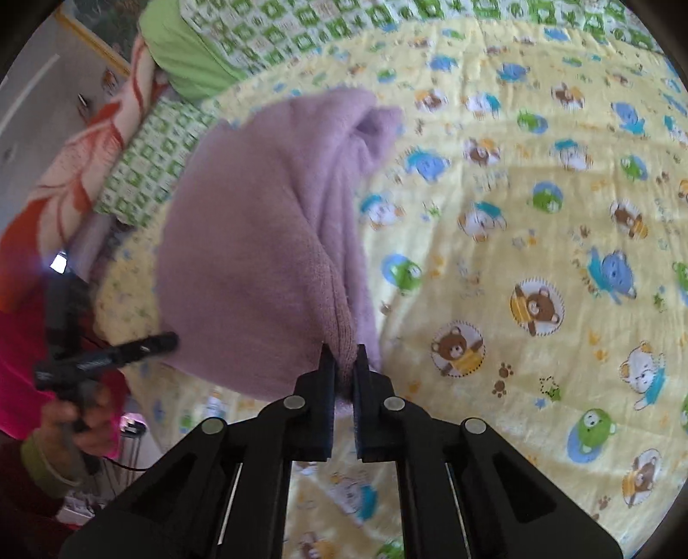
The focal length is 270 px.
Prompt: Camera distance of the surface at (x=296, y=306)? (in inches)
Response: around 5.2 inches

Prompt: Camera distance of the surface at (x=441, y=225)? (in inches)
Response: around 6.5 inches

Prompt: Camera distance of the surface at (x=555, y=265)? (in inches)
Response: around 4.3 inches

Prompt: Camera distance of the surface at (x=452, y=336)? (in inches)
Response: around 5.2 inches

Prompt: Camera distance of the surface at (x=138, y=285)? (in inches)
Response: around 15.3 inches

